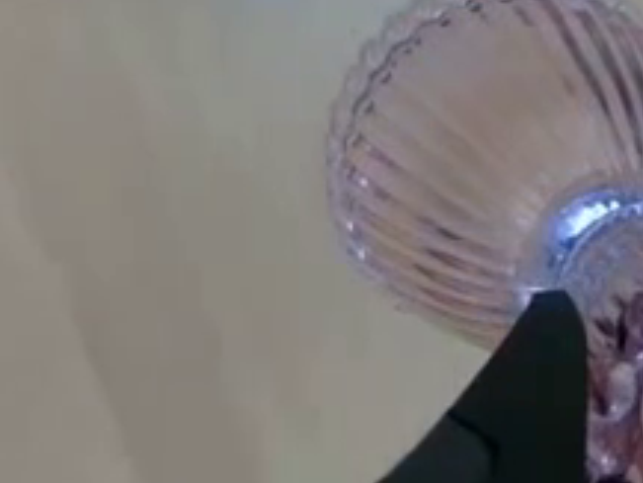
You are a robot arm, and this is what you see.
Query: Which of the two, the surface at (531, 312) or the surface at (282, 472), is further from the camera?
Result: the surface at (282, 472)
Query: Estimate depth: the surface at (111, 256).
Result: about 37.3cm
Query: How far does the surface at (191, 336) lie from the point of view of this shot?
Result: about 37.8cm
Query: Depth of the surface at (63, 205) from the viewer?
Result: about 37.1cm
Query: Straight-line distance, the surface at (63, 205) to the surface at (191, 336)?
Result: about 6.5cm
